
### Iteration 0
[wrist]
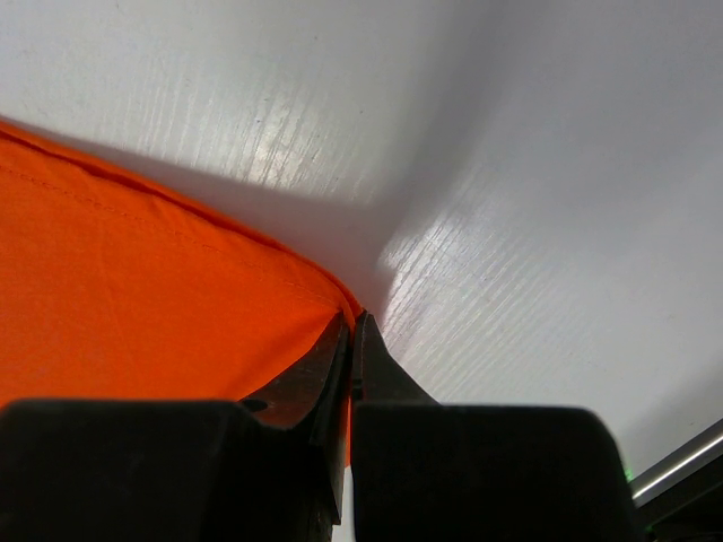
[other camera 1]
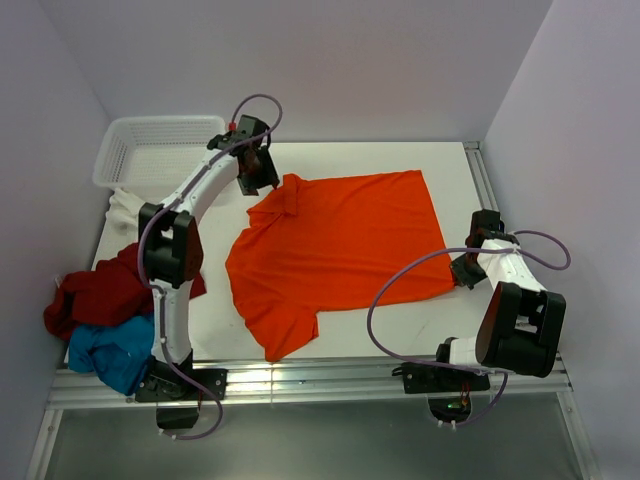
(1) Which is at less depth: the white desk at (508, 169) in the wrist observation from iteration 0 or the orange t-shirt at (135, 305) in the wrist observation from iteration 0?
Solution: white desk

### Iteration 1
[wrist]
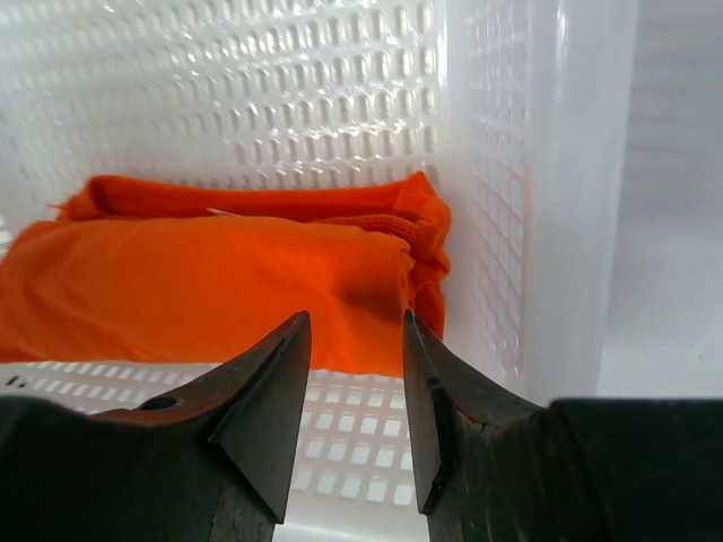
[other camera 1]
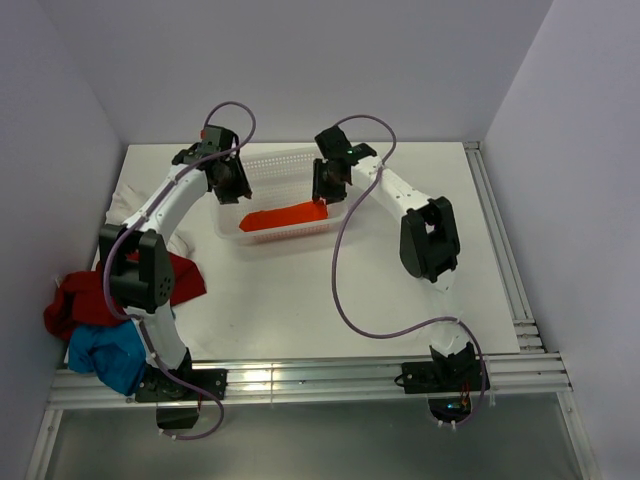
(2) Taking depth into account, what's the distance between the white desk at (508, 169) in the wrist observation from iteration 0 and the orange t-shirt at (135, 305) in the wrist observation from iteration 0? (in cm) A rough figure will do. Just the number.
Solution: 15
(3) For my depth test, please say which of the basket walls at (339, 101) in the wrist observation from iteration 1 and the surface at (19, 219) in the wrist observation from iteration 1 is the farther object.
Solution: surface at (19, 219) in the wrist observation from iteration 1
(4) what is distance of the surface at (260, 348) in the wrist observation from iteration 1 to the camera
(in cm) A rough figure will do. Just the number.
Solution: 11
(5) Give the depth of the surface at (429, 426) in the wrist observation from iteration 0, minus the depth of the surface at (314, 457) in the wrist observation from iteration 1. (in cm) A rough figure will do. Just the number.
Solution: -15
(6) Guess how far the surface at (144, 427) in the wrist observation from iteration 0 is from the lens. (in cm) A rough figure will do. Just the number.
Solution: 3
